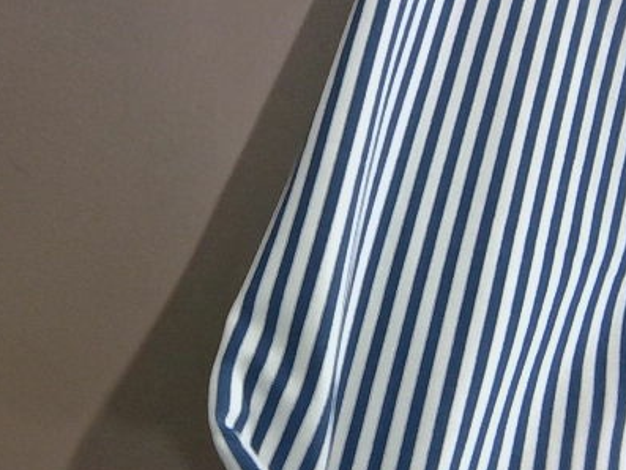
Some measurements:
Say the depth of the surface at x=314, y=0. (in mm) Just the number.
213
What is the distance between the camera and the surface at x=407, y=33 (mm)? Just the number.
214
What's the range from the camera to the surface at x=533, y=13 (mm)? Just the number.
221
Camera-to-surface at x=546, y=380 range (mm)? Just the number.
218
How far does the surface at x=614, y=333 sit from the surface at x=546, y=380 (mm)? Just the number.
25
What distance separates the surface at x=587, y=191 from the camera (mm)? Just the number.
221
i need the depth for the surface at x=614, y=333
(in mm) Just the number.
222
